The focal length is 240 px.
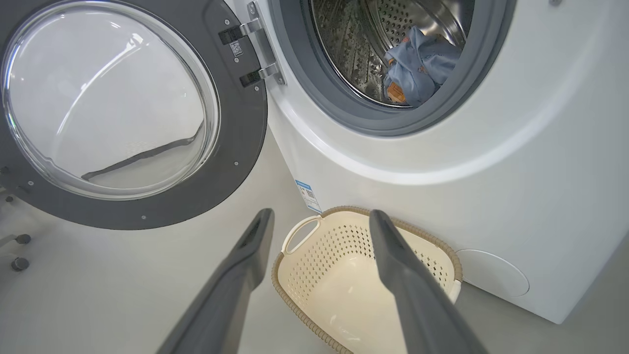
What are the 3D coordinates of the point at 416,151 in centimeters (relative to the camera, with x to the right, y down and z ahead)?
(13.9, -3.4, 32.5)

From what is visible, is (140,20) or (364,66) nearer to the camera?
(140,20)

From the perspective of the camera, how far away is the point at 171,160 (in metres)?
0.402

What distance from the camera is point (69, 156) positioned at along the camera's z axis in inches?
12.75

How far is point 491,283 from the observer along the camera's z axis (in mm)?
348

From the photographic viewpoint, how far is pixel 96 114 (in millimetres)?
320

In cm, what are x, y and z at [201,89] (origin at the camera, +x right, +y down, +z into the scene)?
(-17.7, -13.5, 37.2)

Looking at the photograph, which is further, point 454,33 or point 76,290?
point 76,290

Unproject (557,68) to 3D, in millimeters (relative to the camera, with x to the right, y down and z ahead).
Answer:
(188, -84, 177)

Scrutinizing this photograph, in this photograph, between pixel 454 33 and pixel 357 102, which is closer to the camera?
pixel 357 102

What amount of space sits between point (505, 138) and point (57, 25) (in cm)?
52.7

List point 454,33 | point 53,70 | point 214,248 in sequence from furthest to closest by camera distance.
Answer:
point 214,248 → point 454,33 → point 53,70

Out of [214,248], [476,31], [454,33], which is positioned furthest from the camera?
[214,248]

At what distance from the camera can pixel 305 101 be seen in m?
0.431

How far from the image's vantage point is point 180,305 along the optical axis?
1.843 ft

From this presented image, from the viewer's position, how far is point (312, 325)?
35.0cm

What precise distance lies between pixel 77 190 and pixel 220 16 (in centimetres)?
34.5

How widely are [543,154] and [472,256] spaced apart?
192 millimetres

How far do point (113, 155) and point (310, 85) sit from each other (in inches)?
12.71

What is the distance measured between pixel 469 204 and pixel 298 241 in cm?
29.3

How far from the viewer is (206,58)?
366 mm

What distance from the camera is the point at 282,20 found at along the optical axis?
35.2 cm

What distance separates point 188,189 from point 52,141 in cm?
19.5
